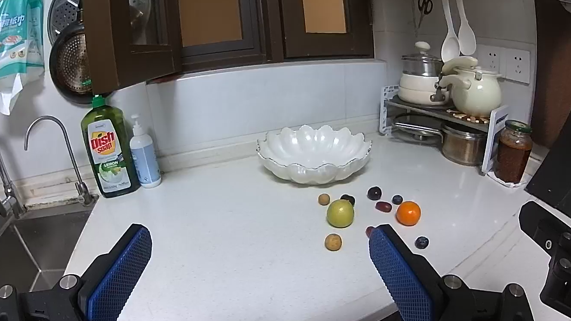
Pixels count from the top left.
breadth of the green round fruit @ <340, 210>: 4.7cm.
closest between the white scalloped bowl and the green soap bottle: The green soap bottle.
